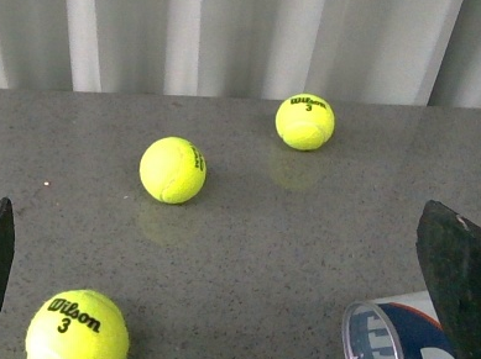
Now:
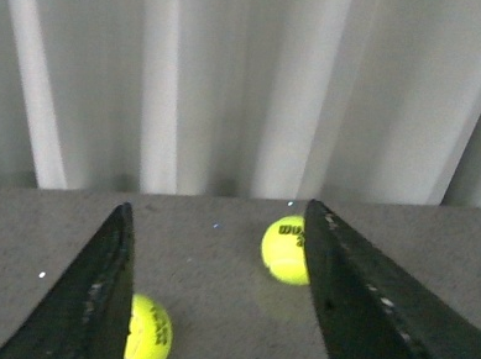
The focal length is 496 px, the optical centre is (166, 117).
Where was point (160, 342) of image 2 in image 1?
[198, 167]
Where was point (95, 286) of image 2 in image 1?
on the gripper
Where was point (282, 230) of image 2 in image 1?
[293, 101]
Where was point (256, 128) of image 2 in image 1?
[266, 30]
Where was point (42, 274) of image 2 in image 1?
[87, 144]
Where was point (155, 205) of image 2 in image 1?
[179, 102]
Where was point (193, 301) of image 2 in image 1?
[219, 162]
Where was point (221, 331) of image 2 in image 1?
[245, 180]
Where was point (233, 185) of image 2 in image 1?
[245, 89]
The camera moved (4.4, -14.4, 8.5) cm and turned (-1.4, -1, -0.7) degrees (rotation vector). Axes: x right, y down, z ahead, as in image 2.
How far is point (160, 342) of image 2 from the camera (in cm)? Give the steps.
Same point in image 1: (198, 167)
Lens distortion: small
Corrected for the turn = (198, 167) rotated by (1.4, 1, 0.7) degrees = (206, 155)
Shift in y = 155 - 342 = -187 px
Pixels from centre = 155 - 117 = 38 px
Depth = (focal length * move down - pixels from centre * move ahead) / shift = (496 * (-14.4) - 38 * 8.5) / (-187) = (-7142.4 - 323) / (-187) = -7465.4 / (-187) = 39.9 cm
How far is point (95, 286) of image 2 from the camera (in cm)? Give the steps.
Same point in image 1: it moves with the camera, so can't triangulate
Depth by eye ~ 7.4 cm
